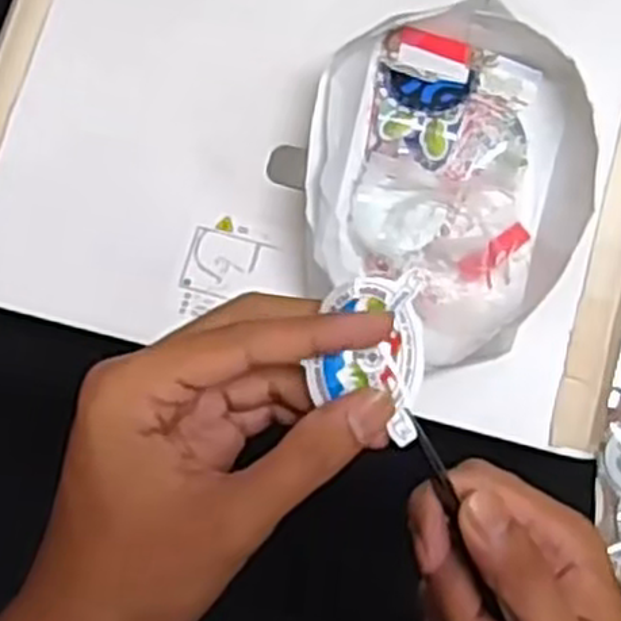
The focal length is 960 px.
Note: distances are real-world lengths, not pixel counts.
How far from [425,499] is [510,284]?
0.220 metres

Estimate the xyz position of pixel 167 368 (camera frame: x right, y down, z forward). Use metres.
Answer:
(-0.046, 0.018, 0.324)

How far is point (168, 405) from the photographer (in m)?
0.323

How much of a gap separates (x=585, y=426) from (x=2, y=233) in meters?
0.351

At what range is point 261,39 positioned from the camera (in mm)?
564

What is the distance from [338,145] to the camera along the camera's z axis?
1.692ft

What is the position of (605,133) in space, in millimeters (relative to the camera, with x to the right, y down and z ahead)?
(175, -105, 547)

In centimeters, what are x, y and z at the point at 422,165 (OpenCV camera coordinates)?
(6.5, -8.4, 54.5)

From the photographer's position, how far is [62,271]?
1.857 feet

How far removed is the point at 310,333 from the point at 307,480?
0.048m

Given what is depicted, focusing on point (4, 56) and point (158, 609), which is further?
point (4, 56)

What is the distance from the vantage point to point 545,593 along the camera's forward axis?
0.335 meters

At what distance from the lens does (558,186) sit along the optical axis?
0.545 m

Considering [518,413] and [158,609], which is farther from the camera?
[518,413]

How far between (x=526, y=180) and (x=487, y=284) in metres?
0.067

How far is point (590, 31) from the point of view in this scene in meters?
0.556

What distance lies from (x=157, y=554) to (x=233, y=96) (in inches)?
12.65

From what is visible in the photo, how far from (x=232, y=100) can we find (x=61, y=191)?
110 mm

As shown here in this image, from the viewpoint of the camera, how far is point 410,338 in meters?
0.332

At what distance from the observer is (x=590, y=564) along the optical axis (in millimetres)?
354
